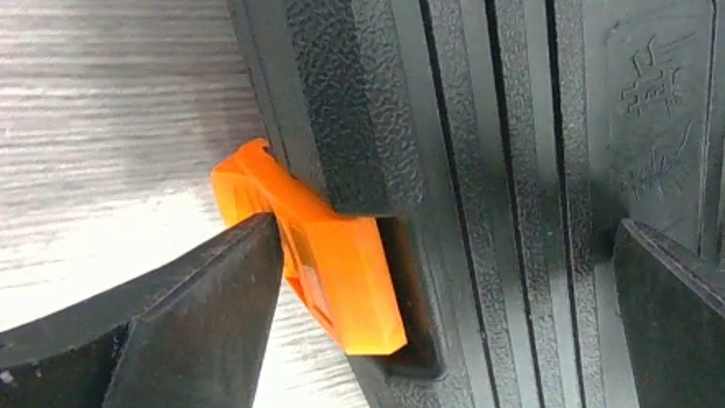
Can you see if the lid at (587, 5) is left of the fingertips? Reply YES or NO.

NO

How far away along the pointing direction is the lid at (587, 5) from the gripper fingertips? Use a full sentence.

Measured along the approach axis, the fingertips are short of the lid at (587, 5) by 12 millimetres.

